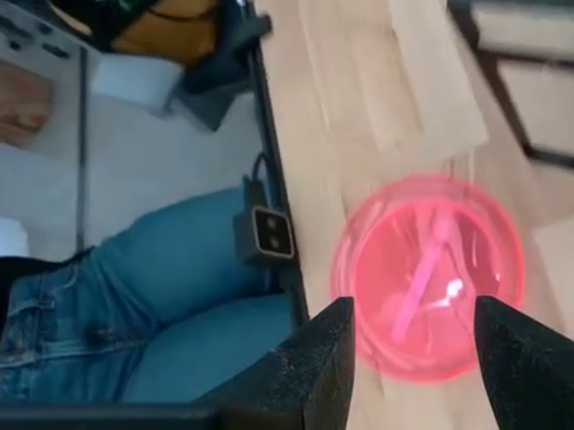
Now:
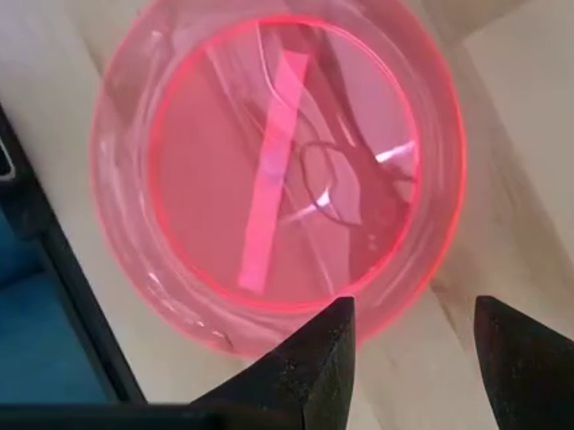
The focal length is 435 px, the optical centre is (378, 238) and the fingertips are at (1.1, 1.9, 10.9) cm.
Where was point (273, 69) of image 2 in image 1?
[433, 228]
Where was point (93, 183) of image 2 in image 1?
[330, 267]
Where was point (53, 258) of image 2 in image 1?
[295, 300]
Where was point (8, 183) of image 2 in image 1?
[288, 259]
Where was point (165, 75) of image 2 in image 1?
[378, 221]
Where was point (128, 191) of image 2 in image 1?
[346, 274]
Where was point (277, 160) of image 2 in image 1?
[425, 274]
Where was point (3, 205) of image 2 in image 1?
[272, 270]
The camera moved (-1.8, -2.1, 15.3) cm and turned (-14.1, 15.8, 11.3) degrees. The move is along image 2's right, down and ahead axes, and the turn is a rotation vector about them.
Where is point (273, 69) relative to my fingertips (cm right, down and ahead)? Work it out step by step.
Same point in image 1: (433, 228)
Lens distortion: small
Corrected for the turn = (433, 228) rotated by (14.1, -15.8, -11.3) degrees = (298, 119)
Parallax in y = 119 - 69 = 50 px
Pixels from centre = 119 - 238 = -119 px
Depth = (focal length × move down - pixels from centre × move ahead) / parallax = (435 × (-2.1) - (-119) × 15.3) / 50 = (-913.5 - (-1820.7)) / 50 = 907.2 / 50 = 18.1 cm
Right of the camera = (x - centre x) × depth / focal length = (273 - 378) × 18.1 / 435 = -4.4 cm
Down from the camera = (y - centre y) × depth / focal length = (69 - 238) × 18.1 / 435 = -7.0 cm
From the fingertips = (right, down, depth) - fingertips = (-4.4, -7.0, 18.1) - (1.1, 1.9, 10.9) = (-5.5, -8.9, 7.2) cm
Between the fingers? no
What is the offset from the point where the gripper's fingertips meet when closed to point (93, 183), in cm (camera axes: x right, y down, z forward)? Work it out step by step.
Same point in image 1: (330, 267)
Lens distortion: small
Corrected for the turn = (330, 267) rotated by (14.1, -15.8, -11.3) degrees = (197, 180)
Parallax in x = 197 - 93 = 104 px
Pixels from centre = 197 - 378 = -181 px
Depth = (focal length × move right - pixels from centre × move ahead) / parallax = (435 × (-1.8) - (-181) × 15.3) / 104 = (-783 - (-2769.3)) / 104 = 1986.3 / 104 = 19.1 cm
Right of the camera ≈ -12.7 cm
Down from the camera ≈ -2.5 cm
From the fingertips = (right, down, depth) - fingertips = (-12.7, -2.5, 19.1) - (1.1, 1.9, 10.9) = (-13.8, -4.4, 8.2) cm
Between the fingers? no
